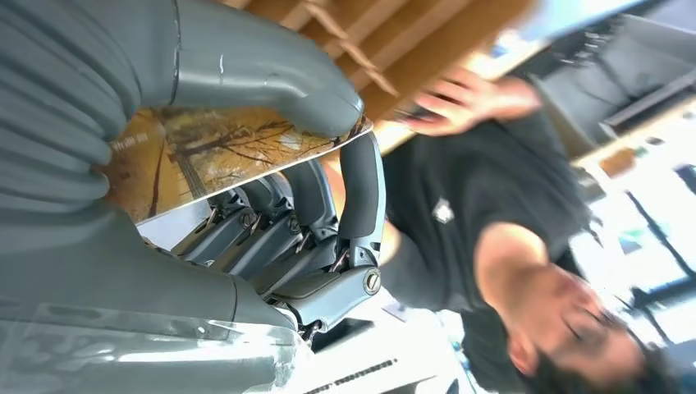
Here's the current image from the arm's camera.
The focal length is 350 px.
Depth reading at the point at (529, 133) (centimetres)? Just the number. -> 60.0
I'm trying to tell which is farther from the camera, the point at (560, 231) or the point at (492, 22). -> point at (560, 231)
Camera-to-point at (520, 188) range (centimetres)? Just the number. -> 58.4
